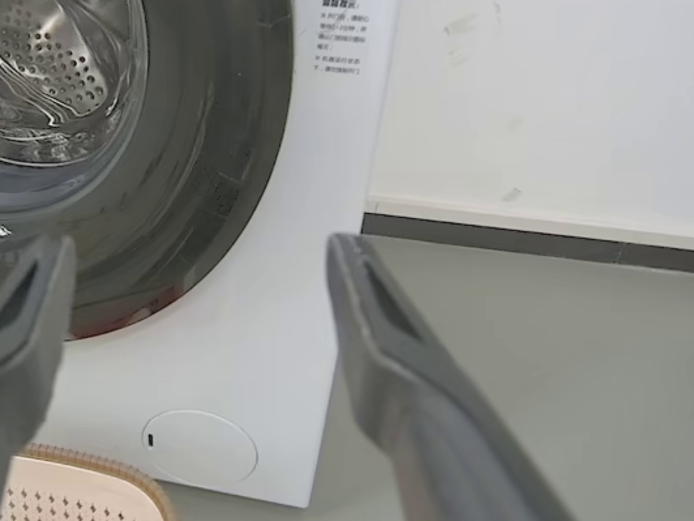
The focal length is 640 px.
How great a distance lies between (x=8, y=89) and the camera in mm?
472

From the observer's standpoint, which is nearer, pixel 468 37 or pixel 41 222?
pixel 41 222

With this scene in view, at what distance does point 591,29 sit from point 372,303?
999mm

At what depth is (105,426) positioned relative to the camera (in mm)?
611

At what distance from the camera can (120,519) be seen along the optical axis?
1.750 feet

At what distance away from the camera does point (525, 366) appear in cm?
95.4

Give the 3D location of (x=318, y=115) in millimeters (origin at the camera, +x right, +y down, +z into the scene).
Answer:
(-20, -98, 434)

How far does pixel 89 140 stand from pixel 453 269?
745 mm

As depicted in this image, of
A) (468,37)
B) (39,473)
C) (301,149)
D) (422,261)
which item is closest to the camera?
(301,149)

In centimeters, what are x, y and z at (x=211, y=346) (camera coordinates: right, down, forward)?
(-11.7, 7.4, 55.1)

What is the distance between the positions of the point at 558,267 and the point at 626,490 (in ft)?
1.447

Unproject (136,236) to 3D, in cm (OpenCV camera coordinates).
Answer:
(-15.1, -1.7, 44.4)

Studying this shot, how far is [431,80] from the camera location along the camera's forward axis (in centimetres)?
101.0

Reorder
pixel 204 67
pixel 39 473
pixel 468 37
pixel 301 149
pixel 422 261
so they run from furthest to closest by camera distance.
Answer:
pixel 422 261, pixel 468 37, pixel 39 473, pixel 301 149, pixel 204 67

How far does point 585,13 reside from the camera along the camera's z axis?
966 millimetres

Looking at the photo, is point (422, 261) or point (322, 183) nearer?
point (322, 183)

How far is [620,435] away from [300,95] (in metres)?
0.654

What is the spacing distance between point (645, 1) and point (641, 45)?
0.198 feet

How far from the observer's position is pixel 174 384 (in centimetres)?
57.7

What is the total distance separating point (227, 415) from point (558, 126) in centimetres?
71.6

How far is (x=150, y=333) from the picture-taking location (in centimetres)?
54.3

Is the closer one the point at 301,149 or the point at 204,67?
the point at 204,67

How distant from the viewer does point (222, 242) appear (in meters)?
0.433
